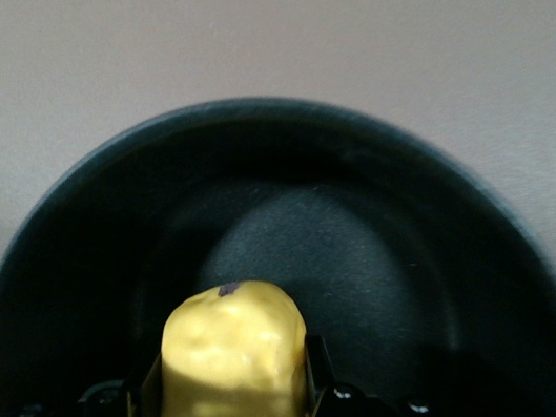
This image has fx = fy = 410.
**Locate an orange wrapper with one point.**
not in view

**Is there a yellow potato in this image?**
yep

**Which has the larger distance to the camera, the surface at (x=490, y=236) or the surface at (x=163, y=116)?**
the surface at (x=490, y=236)

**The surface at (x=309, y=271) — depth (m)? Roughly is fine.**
0.18 m

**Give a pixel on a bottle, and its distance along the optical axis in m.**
not found

